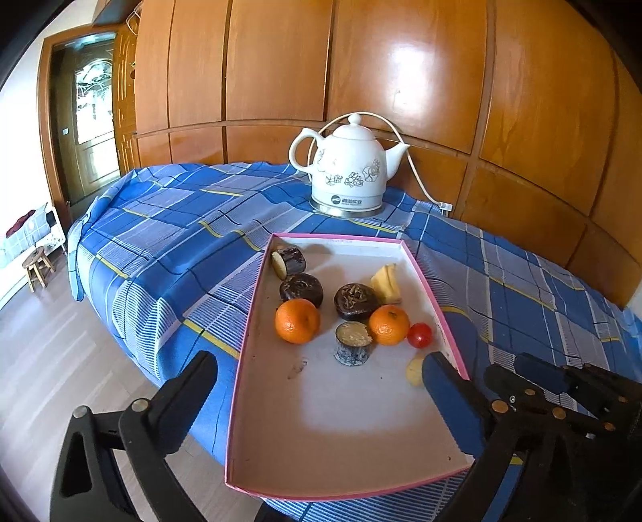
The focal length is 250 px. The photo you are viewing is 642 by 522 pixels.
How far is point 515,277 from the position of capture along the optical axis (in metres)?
0.358

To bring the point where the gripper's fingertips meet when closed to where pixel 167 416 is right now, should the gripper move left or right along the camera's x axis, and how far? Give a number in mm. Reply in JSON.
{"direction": "left", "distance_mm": 49}

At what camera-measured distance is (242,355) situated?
186mm

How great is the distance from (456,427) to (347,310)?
0.601 feet

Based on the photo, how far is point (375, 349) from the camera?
0.228 meters

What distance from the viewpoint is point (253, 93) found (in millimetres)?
576

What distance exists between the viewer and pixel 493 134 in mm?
382

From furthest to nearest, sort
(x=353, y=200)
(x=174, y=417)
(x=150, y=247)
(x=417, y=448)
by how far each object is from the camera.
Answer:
(x=353, y=200) > (x=150, y=247) > (x=417, y=448) > (x=174, y=417)

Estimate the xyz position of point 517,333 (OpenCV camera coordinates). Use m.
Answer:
(0.279, 0.074, 0.257)

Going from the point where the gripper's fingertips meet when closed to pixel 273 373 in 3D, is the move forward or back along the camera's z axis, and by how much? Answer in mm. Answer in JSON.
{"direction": "forward", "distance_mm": 72}

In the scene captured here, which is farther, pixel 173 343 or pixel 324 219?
pixel 324 219

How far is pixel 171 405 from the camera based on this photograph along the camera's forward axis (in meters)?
0.064

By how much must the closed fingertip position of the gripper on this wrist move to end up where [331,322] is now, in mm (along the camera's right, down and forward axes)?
(13, 9, 123)

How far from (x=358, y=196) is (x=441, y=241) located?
175 millimetres

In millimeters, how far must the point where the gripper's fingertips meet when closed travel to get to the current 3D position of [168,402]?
84

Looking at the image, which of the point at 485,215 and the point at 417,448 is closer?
the point at 417,448

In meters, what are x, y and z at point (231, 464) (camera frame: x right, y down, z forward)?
(-0.058, 0.123, 0.123)

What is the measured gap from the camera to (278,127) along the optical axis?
0.622 m

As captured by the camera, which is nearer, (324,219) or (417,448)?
(417,448)

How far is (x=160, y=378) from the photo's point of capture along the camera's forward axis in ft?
0.664

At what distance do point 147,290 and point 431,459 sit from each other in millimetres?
356

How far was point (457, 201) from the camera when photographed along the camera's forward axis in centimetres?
52.2

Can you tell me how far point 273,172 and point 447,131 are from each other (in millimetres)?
492

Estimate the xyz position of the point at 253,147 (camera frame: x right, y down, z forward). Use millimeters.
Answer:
(-213, -429, 698)

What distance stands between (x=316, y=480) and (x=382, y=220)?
433 millimetres

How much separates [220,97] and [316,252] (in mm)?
720

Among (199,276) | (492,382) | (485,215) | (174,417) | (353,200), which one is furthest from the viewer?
(485,215)
